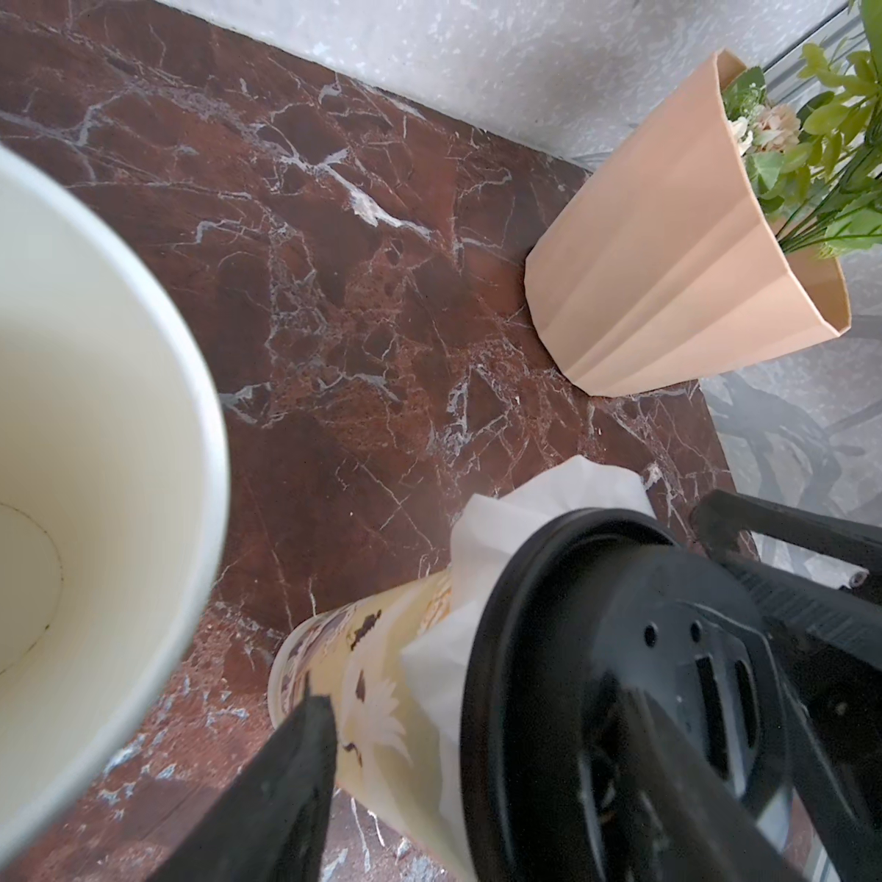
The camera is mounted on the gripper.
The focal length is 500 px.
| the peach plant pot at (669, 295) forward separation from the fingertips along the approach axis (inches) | 10.5 |
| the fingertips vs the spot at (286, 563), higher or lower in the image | lower |
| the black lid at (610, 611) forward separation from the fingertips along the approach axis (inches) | 0.2 |
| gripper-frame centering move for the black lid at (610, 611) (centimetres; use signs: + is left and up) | (-2.5, 2.0) |
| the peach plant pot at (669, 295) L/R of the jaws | right |
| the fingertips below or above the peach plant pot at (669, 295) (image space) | below |
